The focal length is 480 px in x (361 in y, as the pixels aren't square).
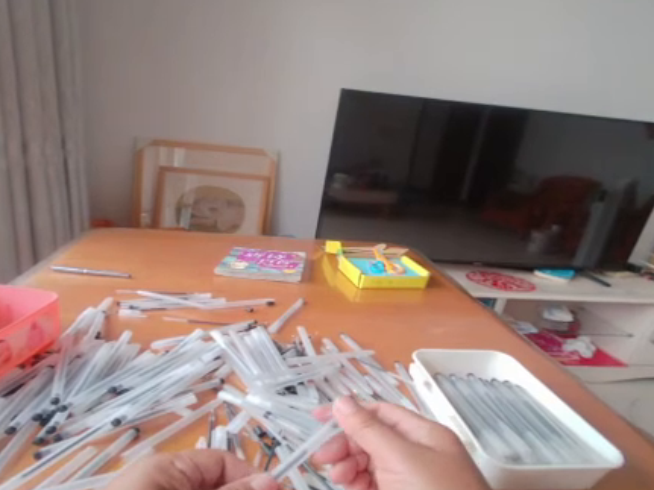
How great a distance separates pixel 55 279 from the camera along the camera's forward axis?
825mm

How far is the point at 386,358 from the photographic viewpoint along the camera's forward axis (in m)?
0.623

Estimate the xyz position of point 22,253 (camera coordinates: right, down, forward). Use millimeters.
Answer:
(-760, 28, 1166)

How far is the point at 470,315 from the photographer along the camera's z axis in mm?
836

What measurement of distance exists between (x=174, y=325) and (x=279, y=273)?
294 millimetres

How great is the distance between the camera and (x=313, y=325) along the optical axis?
2.368 ft

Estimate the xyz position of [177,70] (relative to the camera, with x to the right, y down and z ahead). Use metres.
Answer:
(-0.514, -0.795, 1.671)

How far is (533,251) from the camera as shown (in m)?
4.887

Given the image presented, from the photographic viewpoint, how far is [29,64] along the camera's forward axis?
1.028 metres

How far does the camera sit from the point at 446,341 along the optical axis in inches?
27.45

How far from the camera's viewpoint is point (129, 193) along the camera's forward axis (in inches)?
70.95

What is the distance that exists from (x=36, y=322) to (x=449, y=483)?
0.488 meters

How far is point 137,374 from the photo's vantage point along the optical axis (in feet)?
1.665

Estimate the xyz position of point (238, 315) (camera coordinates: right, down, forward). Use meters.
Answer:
(-0.137, 0.145, 0.732)
